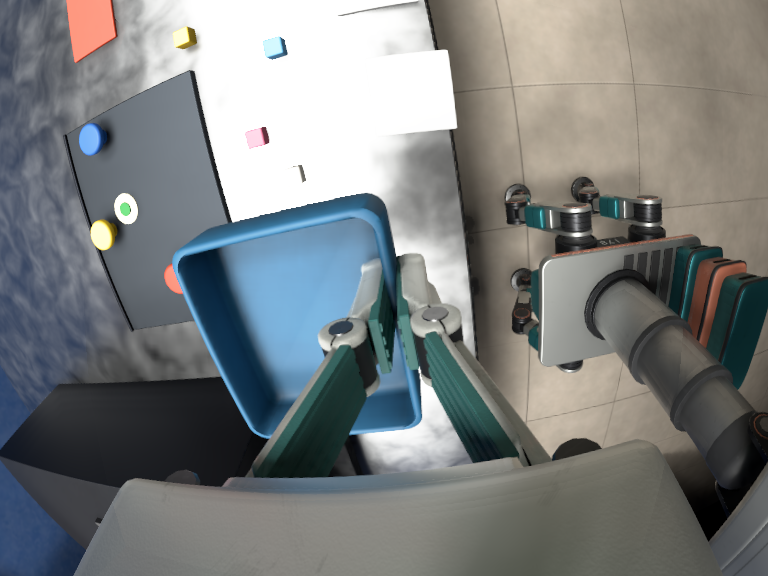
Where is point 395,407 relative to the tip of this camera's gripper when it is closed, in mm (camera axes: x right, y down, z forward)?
(1, 64, 34)

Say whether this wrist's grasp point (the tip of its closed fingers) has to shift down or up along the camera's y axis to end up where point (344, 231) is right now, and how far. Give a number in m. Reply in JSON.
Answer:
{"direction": "up", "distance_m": 0.029}

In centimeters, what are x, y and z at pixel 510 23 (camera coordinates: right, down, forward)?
(42.2, -88.1, 101.2)

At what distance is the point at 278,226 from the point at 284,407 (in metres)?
0.126

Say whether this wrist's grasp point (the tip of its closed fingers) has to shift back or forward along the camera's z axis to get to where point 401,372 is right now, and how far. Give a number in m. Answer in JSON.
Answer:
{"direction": "forward", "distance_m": 0.042}

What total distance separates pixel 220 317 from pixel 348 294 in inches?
2.74

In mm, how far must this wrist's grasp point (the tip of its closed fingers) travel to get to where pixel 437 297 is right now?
28

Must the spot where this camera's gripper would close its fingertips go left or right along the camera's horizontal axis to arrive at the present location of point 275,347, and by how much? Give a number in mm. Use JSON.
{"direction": "left", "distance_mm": 68}

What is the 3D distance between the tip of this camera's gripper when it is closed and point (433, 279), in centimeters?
27.4

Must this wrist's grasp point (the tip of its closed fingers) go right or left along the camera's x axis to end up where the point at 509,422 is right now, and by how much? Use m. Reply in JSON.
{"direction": "right", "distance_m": 0.022}

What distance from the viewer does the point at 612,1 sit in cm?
92.6

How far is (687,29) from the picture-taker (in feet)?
3.006

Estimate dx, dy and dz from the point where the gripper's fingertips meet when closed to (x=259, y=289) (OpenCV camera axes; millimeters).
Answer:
(-72, -2, 23)

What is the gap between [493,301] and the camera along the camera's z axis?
145.2cm

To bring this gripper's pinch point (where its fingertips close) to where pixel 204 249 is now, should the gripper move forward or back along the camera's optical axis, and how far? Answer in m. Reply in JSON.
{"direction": "back", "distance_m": 0.019}

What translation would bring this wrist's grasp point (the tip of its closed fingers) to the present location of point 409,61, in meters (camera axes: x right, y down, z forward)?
(0.020, -0.227, 0.161)

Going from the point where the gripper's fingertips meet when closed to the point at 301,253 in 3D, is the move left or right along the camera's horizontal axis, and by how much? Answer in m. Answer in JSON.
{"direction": "left", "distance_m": 0.046}

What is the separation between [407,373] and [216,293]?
10.7cm

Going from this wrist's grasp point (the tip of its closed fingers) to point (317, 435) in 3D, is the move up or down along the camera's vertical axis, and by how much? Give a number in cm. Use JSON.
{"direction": "down", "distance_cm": 3.7}

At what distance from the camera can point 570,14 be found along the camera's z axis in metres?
0.973
